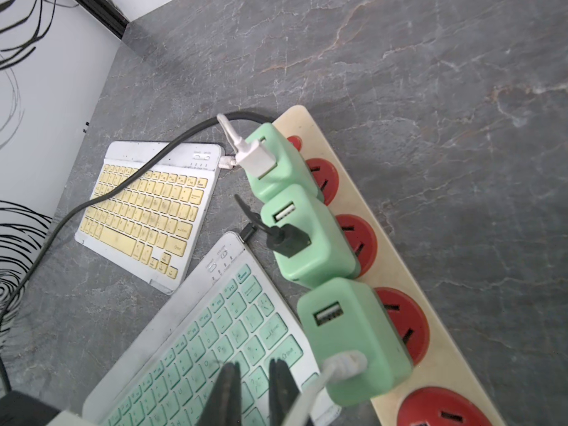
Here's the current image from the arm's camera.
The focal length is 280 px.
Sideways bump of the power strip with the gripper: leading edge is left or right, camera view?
Right
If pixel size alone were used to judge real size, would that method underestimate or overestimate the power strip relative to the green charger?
Underestimate
